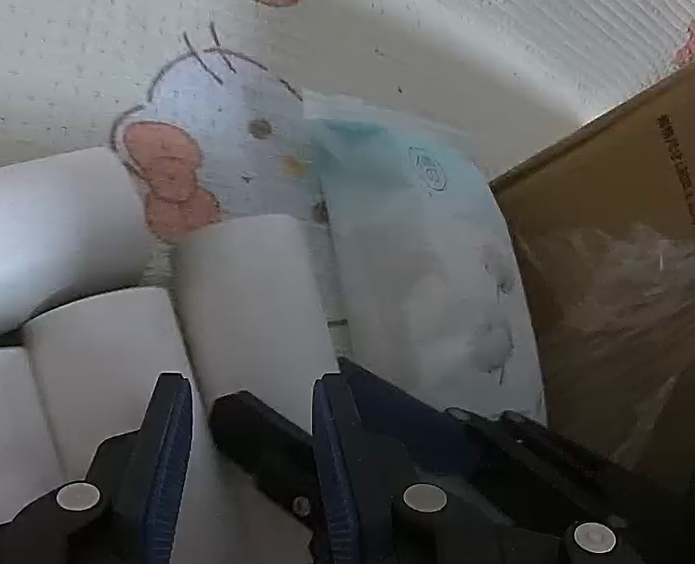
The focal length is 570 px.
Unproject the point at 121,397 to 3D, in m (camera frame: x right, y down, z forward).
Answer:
(-0.055, 0.029, 0.130)

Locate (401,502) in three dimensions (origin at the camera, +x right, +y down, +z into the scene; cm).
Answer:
(0.9, 3.3, 7.9)

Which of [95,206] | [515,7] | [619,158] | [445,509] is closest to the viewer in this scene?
[445,509]

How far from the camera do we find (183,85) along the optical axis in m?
0.211

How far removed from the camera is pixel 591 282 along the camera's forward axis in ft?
0.728

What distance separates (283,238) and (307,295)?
0.019 metres

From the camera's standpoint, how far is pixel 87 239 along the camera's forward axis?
0.437ft

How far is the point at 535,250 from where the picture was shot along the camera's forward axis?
0.250 meters

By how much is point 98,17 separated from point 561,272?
221 millimetres

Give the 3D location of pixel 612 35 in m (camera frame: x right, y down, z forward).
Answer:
(0.232, -0.201, 0.410)

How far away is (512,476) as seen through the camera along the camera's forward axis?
0.161 meters

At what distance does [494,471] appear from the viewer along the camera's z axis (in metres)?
0.166

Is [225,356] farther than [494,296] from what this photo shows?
No

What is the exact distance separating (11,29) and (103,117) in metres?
0.051

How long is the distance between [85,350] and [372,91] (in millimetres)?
208

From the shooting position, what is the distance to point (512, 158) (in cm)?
35.0

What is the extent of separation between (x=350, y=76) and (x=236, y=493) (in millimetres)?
212

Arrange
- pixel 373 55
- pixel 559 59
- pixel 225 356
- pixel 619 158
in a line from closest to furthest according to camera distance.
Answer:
1. pixel 225 356
2. pixel 619 158
3. pixel 373 55
4. pixel 559 59

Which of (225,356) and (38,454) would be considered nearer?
(38,454)

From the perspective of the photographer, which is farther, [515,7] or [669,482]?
[515,7]

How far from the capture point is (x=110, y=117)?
0.186 meters

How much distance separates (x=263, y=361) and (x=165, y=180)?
0.268 ft

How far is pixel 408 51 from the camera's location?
0.316 metres
